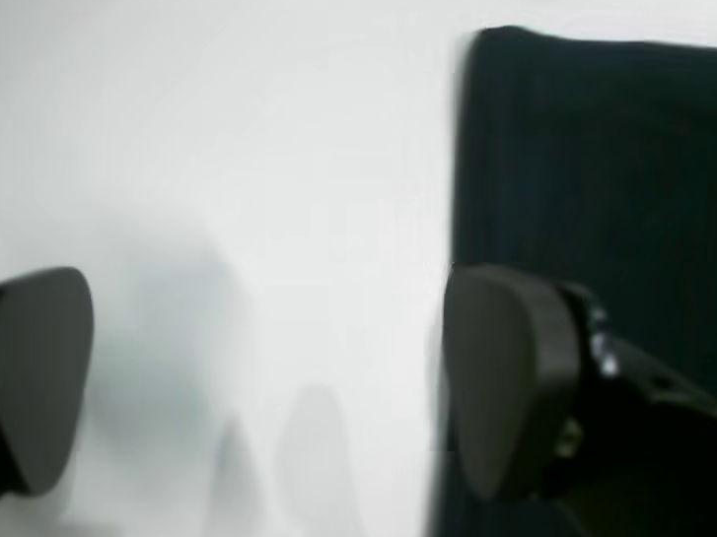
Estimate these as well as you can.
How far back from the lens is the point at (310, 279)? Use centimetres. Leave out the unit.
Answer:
20.6
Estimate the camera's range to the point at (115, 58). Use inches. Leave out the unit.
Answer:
9.3
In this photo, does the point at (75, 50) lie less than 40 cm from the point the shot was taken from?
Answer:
yes
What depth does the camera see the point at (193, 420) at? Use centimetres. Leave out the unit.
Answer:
18.7
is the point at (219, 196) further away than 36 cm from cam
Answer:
no
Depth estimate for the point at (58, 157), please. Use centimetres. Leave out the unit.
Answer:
21.8
